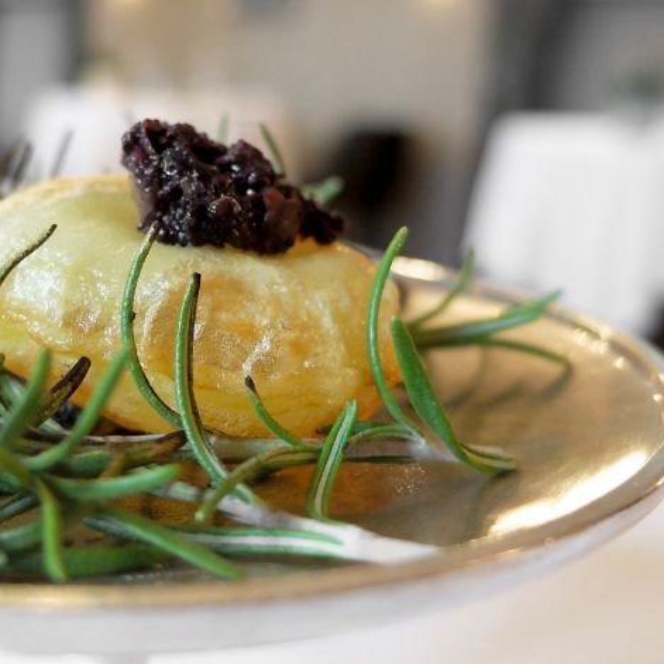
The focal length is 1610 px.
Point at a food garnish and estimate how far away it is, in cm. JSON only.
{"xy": [217, 192], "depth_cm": 18.2}
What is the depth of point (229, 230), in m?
0.180
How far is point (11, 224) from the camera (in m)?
0.183
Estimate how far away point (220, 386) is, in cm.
16.9
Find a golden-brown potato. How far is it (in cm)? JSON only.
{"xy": [234, 308], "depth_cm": 17.2}
